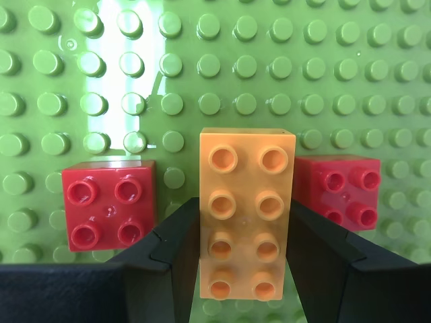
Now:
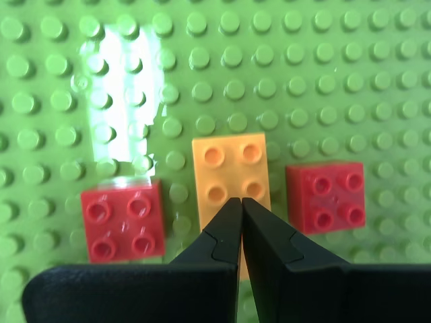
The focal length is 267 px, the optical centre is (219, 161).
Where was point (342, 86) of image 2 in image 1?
[364, 73]
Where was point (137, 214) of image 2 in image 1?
[126, 199]
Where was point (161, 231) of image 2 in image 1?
[152, 219]
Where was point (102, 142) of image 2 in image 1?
[91, 114]
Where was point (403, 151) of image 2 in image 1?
[420, 150]
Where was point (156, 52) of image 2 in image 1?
[159, 15]
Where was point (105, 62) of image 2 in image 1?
[99, 21]
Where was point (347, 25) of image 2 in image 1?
[377, 4]
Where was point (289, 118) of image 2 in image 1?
[303, 103]
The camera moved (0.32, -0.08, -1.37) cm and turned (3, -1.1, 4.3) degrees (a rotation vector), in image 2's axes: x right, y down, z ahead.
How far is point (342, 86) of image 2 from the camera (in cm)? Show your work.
Match in image 1: (364, 73)
Lens distortion: small
Corrected for the turn = (364, 73) rotated by (-3, 1.1, -4.3) degrees = (362, 77)
Parallax in x = 362 - 342 = 20 px
Pixels from centre = 362 - 219 = 143 px
Depth = (focal length · move right - pixels from centre · move ahead) / parallax = (267 · 0.32 - 143 · (-1.37)) / 20 = (85.44 - (-195.91)) / 20 = 281.35 / 20 = 14.1 cm
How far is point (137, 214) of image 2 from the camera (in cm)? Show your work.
Match in image 1: (126, 199)
Lens distortion: small
Corrected for the turn = (126, 199) rotated by (-3, 1.1, -4.3) degrees = (134, 220)
Parallax in y = 220 - 214 = 6 px, too small to triangulate
Estimated depth ≈ 11.3 cm
